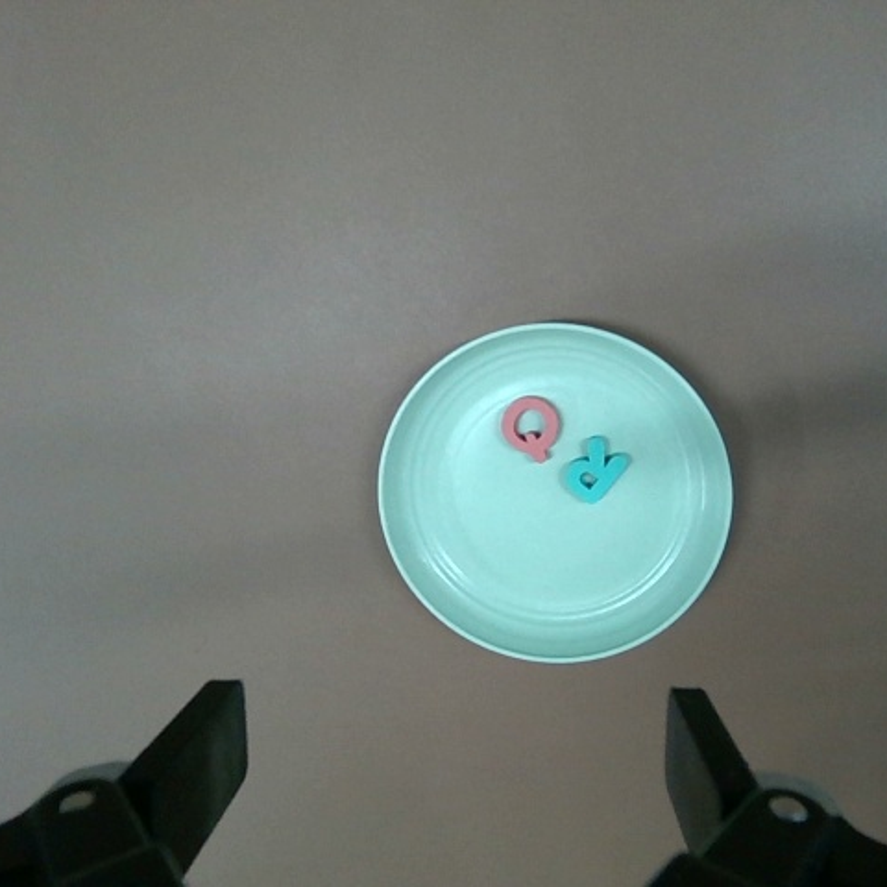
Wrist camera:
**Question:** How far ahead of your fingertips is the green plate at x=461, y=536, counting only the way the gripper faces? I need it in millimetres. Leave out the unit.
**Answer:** 272

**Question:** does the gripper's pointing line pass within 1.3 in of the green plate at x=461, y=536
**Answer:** Yep.

